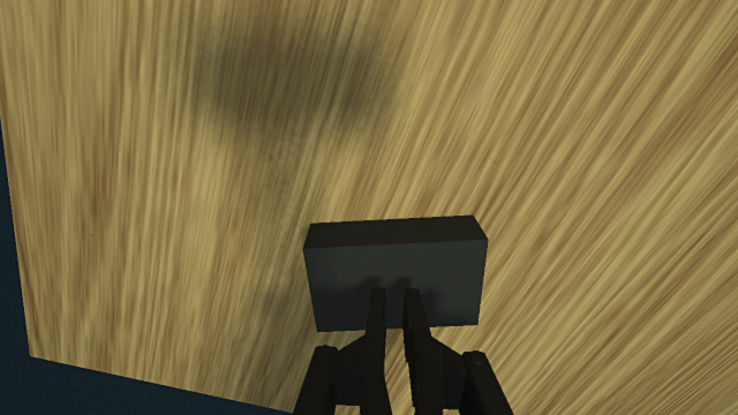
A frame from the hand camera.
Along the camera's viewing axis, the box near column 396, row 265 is 15.2 centimeters out.
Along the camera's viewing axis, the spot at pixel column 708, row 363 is 22.0 centimeters out.
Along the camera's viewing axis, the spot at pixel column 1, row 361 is 138.0 centimeters out.
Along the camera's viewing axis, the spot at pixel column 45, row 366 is 139.3 centimeters out.
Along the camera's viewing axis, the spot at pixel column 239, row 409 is 153.0 centimeters out.
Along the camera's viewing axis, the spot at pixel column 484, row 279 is 18.8 centimeters out.
